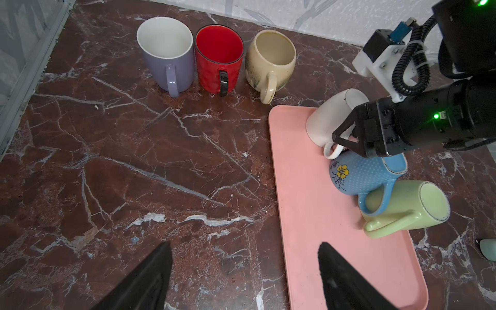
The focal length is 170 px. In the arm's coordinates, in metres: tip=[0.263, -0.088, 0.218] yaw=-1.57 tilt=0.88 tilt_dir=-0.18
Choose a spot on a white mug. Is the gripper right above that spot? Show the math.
White mug: pixel (324, 121)
Spot straight below the gripper: (218, 239)
Offset right in the picture ~ 0.189 m
Offset up in the picture ~ 0.195 m
Picture right, in the arm's axes = (cos(yaw), sin(yaw)) = (cos(-1.57), sin(-1.57)) = (0.001, -1.000)
Picture up, in the arm's axes = (-sin(yaw), cos(yaw)) = (1.000, 0.001)
Move = offset right * picture right + offset up * picture up = 0.189 * (0.001, -1.000) + 0.195 * (1.000, 0.001) = (0.195, -0.189) m
New position = tip + move = (0.263, -0.088) + (0.195, -0.189) = (0.458, -0.277) m
Length of the move = sqrt(0.195**2 + (-0.189)**2) = 0.272 m
Lined up (within 0.02 m)? 0.272 >= 0.02, so no
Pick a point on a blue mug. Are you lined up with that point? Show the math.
Blue mug: pixel (359, 175)
Spot straight below the gripper: (218, 239)
Offset right in the picture ~ 0.233 m
Offset up in the picture ~ 0.094 m
Picture right, in the arm's axes = (cos(yaw), sin(yaw)) = (cos(-1.57), sin(-1.57)) = (0.001, -1.000)
Picture up, in the arm's axes = (-sin(yaw), cos(yaw)) = (1.000, 0.001)
Move = offset right * picture right + offset up * picture up = 0.233 * (0.001, -1.000) + 0.094 * (1.000, 0.001) = (0.094, -0.233) m
New position = tip + move = (0.263, -0.088) + (0.094, -0.233) = (0.357, -0.321) m
Length of the move = sqrt(0.094**2 + (-0.233)**2) = 0.251 m
Lined up (within 0.02 m)? 0.251 >= 0.02, so no
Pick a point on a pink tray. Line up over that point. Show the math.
Pink tray: pixel (319, 213)
Spot straight below the gripper: (218, 239)
Offset right in the picture ~ 0.189 m
Offset up in the picture ~ 0.039 m
Picture right, in the arm's axes = (cos(yaw), sin(yaw)) = (cos(-1.57), sin(-1.57)) = (0.001, -1.000)
Picture up, in the arm's axes = (-sin(yaw), cos(yaw)) = (1.000, 0.001)
Move = offset right * picture right + offset up * picture up = 0.189 * (0.001, -1.000) + 0.039 * (1.000, 0.001) = (0.039, -0.189) m
New position = tip + move = (0.263, -0.088) + (0.039, -0.189) = (0.302, -0.277) m
Length of the move = sqrt(0.039**2 + (-0.189)**2) = 0.193 m
Already lined up (within 0.02 m)? 0.193 >= 0.02, so no
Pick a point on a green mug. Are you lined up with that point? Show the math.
Green mug: pixel (417, 208)
Spot straight below the gripper: (218, 239)
Offset right in the picture ~ 0.291 m
Offset up in the picture ~ 0.039 m
Picture right, in the arm's axes = (cos(yaw), sin(yaw)) = (cos(-1.57), sin(-1.57)) = (0.001, -1.000)
Picture up, in the arm's axes = (-sin(yaw), cos(yaw)) = (1.000, 0.001)
Move = offset right * picture right + offset up * picture up = 0.291 * (0.001, -1.000) + 0.039 * (1.000, 0.001) = (0.039, -0.291) m
New position = tip + move = (0.263, -0.088) + (0.039, -0.291) = (0.302, -0.379) m
Length of the move = sqrt(0.039**2 + (-0.291)**2) = 0.294 m
Lined up (within 0.02 m)? 0.294 >= 0.02, so no
